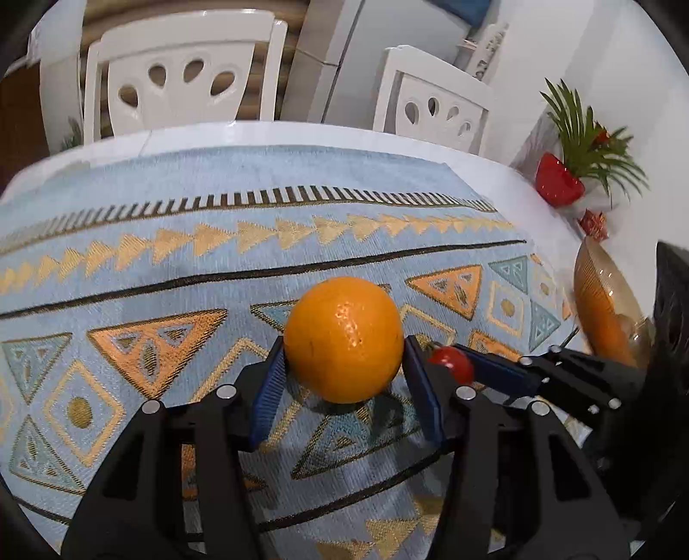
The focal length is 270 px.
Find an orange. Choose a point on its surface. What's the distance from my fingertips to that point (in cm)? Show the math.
Where the fingertips would meet: at (343, 345), depth ≈ 13.1 cm
Orange: at (345, 340), depth ≈ 9.3 cm
Ahead = object depth − fingertip depth = 9.3 − 13.1 = -3.8 cm
Right of the fingertips ≈ 0.1 cm
Down from the fingertips ≈ -1.2 cm
Distance = √(ahead² + right² + down²) = √((-3.8)² + 0.1² + (-1.2)²) = 4.0 cm
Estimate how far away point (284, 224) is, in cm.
17.4
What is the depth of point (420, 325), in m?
0.161
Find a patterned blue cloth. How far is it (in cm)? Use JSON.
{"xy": [172, 267], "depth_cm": 12.8}
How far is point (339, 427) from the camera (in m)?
0.114
